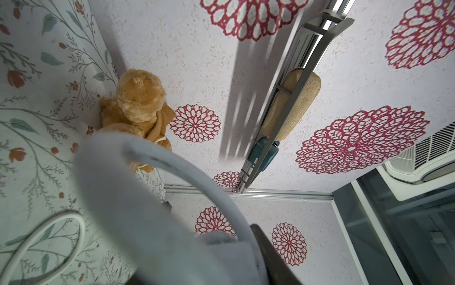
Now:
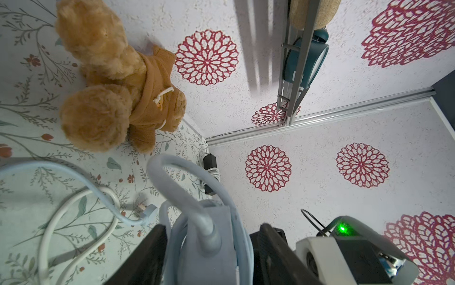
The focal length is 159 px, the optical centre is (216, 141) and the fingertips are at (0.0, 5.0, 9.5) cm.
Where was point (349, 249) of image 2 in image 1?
out of view
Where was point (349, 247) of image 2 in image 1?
out of view
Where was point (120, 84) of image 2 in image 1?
[134, 126]
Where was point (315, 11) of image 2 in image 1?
[276, 133]
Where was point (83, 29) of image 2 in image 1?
[144, 94]
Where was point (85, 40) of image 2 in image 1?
[140, 100]
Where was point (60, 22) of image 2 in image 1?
[128, 83]
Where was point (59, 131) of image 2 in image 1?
[65, 147]
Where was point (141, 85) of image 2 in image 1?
[147, 130]
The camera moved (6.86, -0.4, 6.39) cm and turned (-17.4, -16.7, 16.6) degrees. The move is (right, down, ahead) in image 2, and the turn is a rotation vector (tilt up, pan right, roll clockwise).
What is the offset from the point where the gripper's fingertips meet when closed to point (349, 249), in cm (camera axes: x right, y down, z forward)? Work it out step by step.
Same point in image 1: out of view, so can't triangulate
Estimated depth ≈ 11.2 cm
Right of the camera ≈ 9.4 cm
Down from the camera ≈ 7.1 cm
Offset = (right, down, depth) − fingertips = (9.4, 7.1, 11.2) − (0.0, 5.0, 9.5) = (9.4, 2.1, 1.7) cm
Would closing now pinch that exact spot? no
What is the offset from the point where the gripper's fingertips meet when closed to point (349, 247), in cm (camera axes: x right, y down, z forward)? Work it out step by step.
Same point in image 1: out of view, so can't triangulate
Estimated depth ≈ 11.3 cm
Right of the camera ≈ 9.5 cm
Down from the camera ≈ 7.1 cm
Offset = (right, down, depth) − fingertips = (9.5, 7.1, 11.3) − (0.0, 5.0, 9.5) = (9.5, 2.1, 1.8) cm
Would closing now pinch that exact spot? no
